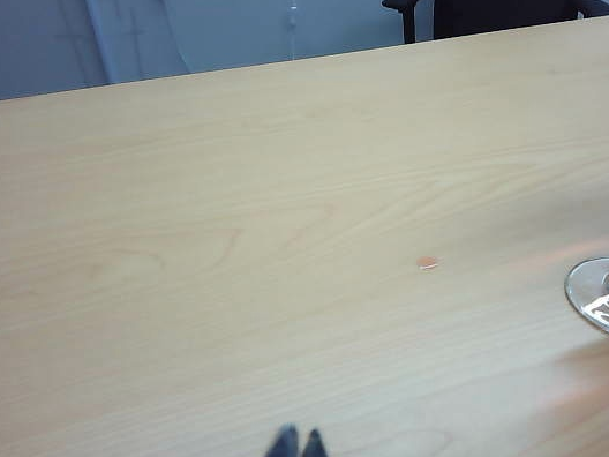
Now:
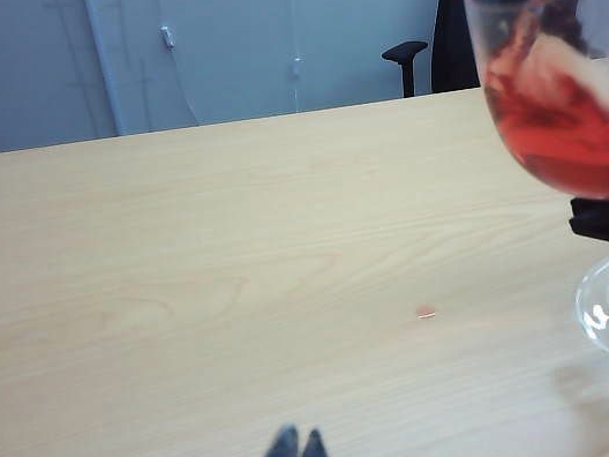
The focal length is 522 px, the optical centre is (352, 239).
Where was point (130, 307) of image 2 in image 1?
[121, 259]
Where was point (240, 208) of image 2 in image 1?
[234, 158]
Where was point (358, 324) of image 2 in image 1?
[356, 276]
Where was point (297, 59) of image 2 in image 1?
[292, 7]
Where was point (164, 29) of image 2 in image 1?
out of view
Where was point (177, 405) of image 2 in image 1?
[169, 357]
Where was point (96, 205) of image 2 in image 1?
[84, 156]
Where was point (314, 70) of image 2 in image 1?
[311, 19]
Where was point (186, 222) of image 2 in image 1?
[177, 172]
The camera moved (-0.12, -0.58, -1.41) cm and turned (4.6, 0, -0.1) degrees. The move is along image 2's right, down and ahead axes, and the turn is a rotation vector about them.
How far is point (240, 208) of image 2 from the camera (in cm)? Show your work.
Same point in image 1: (234, 158)
Lens distortion: small
With the camera's turn undone = (234, 158) rotated by (-4.6, 0, 0.1) degrees = (235, 200)
Shift in y = 200 - 208 = -8 px, too small to triangulate
Depth ≈ 49.5 cm
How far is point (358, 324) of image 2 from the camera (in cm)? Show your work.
Same point in image 1: (356, 276)
Lens distortion: small
With the camera's turn undone = (356, 276) rotated by (-4.6, 0, 0.1) degrees = (356, 318)
Shift in y = 318 - 324 = -6 px, too small to triangulate
Depth ≈ 34.8 cm
